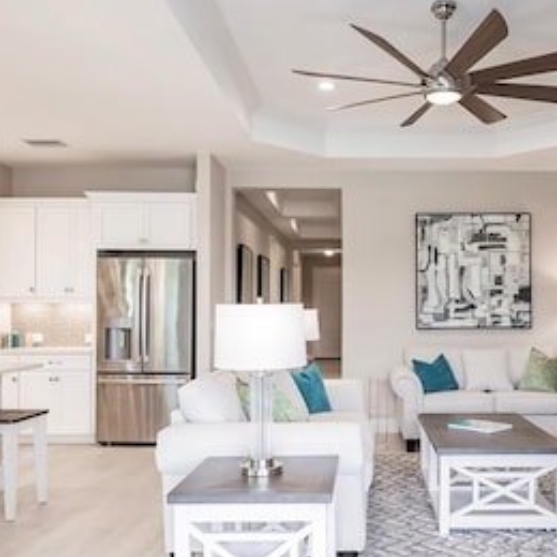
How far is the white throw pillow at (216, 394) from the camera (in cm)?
306.2
